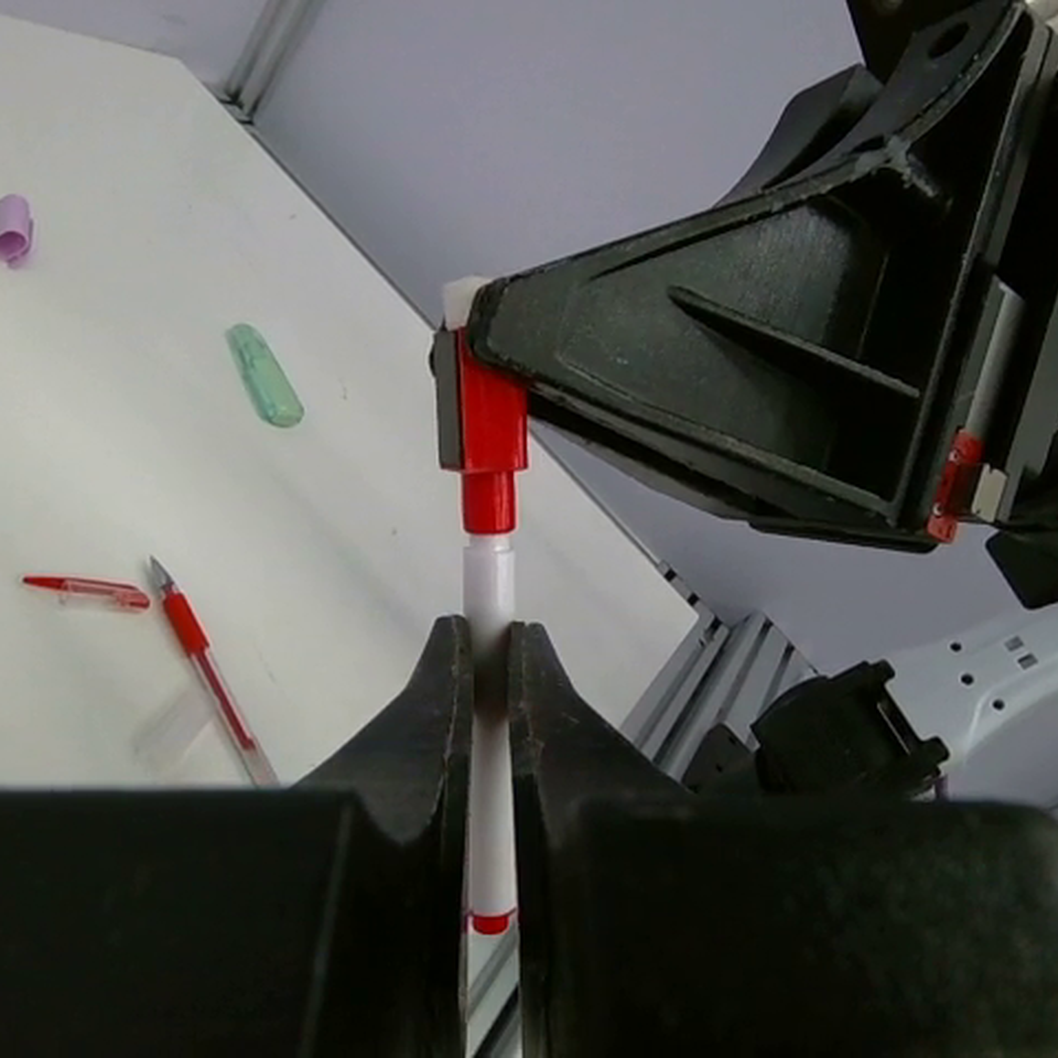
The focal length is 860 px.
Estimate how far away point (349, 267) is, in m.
0.738
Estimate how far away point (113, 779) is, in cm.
32.9
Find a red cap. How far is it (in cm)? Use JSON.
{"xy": [488, 430], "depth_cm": 13.7}
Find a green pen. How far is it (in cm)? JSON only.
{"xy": [265, 375], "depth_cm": 54.5}
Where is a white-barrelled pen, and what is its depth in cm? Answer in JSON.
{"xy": [488, 578], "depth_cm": 13.8}
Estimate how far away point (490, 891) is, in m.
0.133
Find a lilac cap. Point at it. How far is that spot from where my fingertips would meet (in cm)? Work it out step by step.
Where the fingertips would meet: at (501, 648), depth ≈ 14.9 cm
Lilac cap: at (7, 225), depth ≈ 46.9 cm
Forward = object depth − fingertip depth = 46.9 − 14.9 = 32.0 cm
Right of the fingertips ≈ -27.7 cm
Down from the fingertips ≈ -19.1 cm
Straight-line distance = √(forward² + right² + down²) = √(32.0² + (-27.7)² + (-19.1)²) = 46.4 cm
